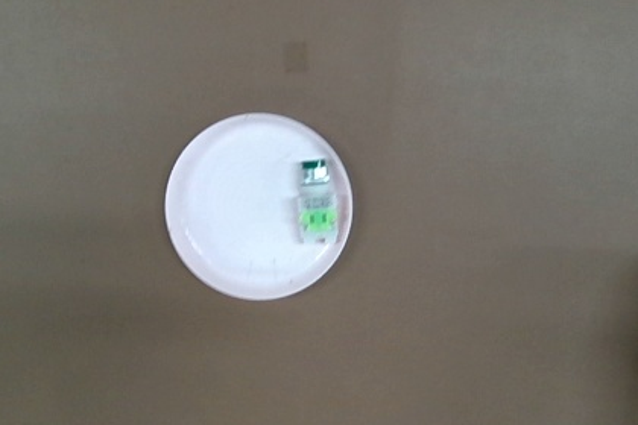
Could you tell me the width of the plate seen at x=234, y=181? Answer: 0.184m
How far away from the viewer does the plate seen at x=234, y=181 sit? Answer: 0.592m
